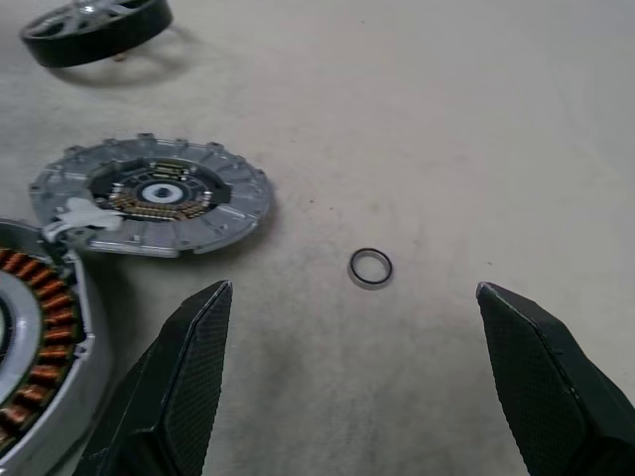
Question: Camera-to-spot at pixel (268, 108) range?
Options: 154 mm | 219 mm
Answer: 219 mm

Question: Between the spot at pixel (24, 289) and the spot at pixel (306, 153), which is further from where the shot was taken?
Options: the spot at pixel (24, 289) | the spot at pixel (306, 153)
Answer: the spot at pixel (306, 153)

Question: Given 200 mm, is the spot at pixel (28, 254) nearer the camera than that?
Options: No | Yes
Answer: Yes

